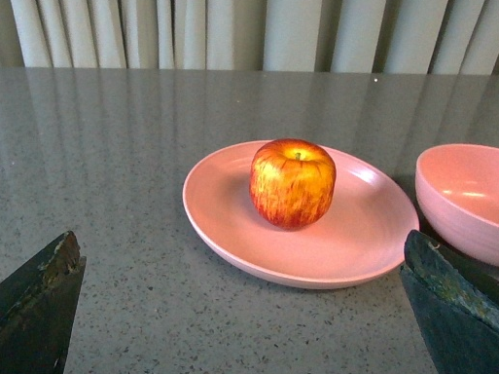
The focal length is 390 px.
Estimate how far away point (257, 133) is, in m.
0.499
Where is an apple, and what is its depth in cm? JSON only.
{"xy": [293, 183], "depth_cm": 29.4}
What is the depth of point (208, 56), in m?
0.710
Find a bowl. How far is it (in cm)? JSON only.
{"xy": [470, 201], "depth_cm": 36.0}
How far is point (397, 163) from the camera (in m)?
0.441
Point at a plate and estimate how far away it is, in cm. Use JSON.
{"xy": [347, 250], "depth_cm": 30.9}
